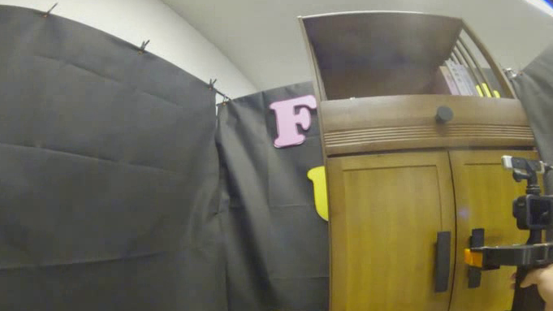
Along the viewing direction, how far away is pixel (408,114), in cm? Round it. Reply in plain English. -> The z-distance from the camera to pixel (408,114) is 55 cm.
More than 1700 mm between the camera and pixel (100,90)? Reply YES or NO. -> NO.
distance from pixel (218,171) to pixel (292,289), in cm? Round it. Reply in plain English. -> The distance from pixel (218,171) to pixel (292,289) is 86 cm.
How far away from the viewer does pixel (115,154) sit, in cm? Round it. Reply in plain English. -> In this image, the depth of pixel (115,154) is roughly 86 cm.
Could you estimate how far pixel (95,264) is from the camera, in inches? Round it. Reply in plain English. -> The distance from the camera to pixel (95,264) is 25 in.
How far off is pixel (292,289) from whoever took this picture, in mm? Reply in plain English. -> From where the picture was taken, pixel (292,289) is about 1109 mm away.
